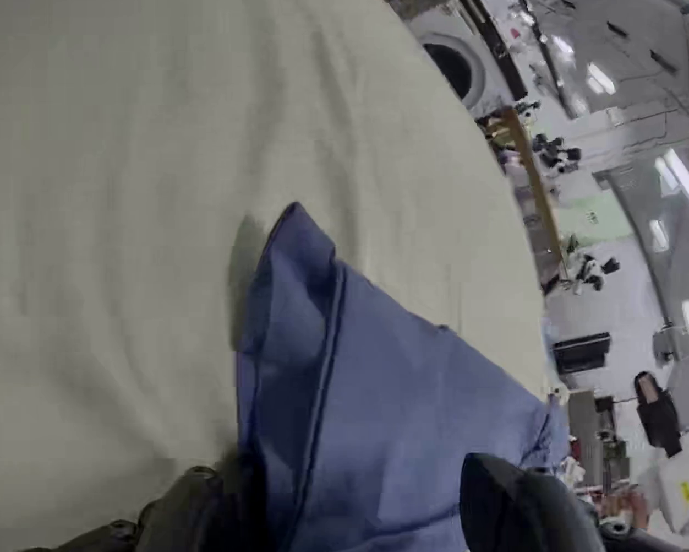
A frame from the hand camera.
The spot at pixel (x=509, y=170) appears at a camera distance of 13.3 ft.
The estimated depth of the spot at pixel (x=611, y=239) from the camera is 12.5 ft.
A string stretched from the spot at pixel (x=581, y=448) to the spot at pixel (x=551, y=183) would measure 11.9 ft.
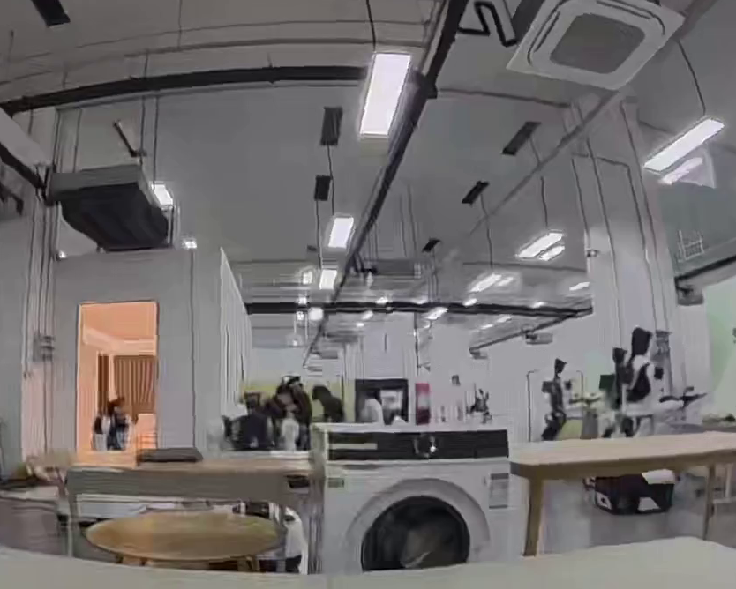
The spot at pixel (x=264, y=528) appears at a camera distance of 5.6 ft.
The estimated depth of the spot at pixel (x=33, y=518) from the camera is 10.2 ft.
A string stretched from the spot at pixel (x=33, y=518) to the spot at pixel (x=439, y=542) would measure 11.4 ft.
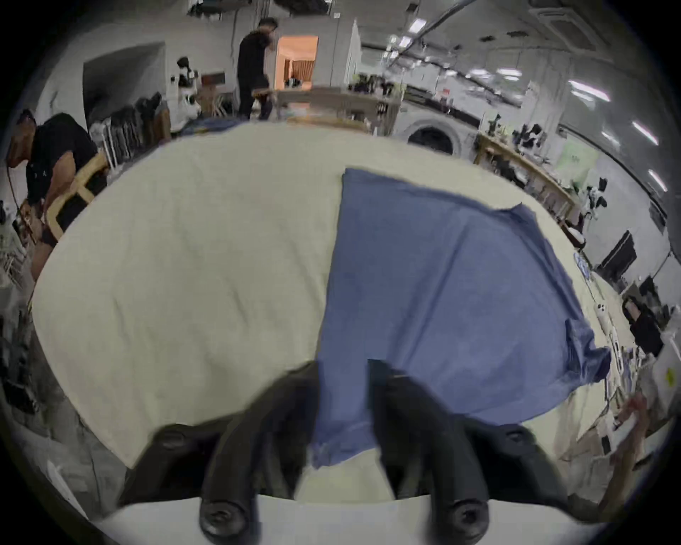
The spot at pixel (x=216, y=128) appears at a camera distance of 1.9 ft.
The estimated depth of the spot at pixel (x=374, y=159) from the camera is 1.7 ft.
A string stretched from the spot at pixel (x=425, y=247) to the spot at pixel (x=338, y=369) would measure 0.7 ft.
